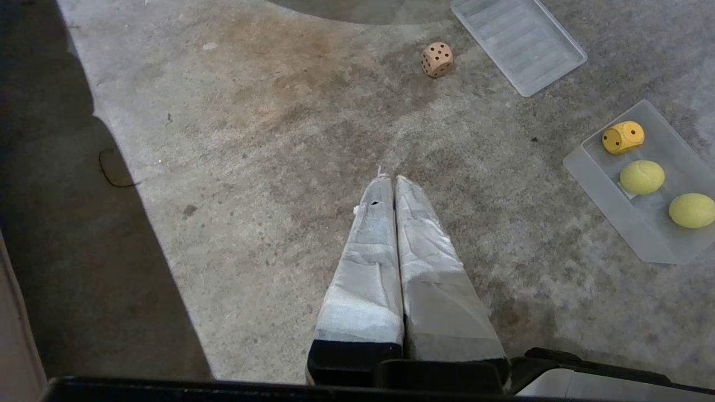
required jaw opening for the beige die at (436,59)	6.2 centimetres
depth of the beige die at (436,59)	71.5 centimetres
